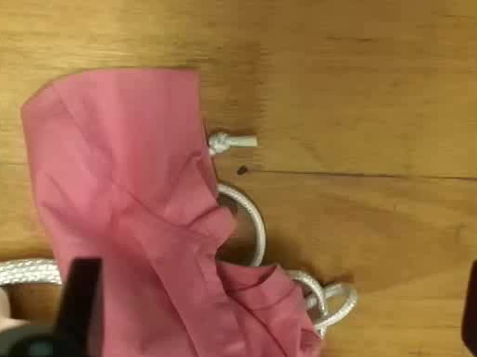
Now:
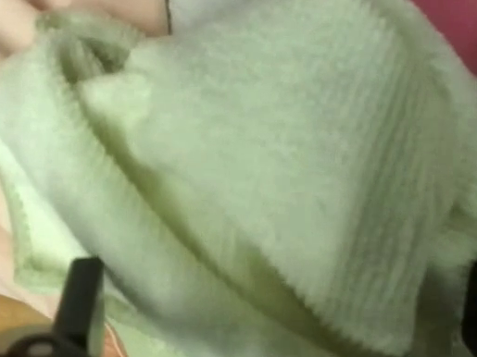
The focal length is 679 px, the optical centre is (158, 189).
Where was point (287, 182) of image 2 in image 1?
out of view
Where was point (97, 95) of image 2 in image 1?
out of view
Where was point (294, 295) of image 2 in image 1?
out of view
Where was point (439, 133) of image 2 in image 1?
out of view
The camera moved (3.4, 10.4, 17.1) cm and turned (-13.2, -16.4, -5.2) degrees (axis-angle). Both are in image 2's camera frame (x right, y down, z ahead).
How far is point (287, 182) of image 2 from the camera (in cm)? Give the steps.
In image 1: out of view, so can't triangulate
Depth ≈ 13.9 cm
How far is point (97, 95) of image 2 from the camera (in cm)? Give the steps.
In image 1: out of view, so can't triangulate
Depth ≈ 14.8 cm
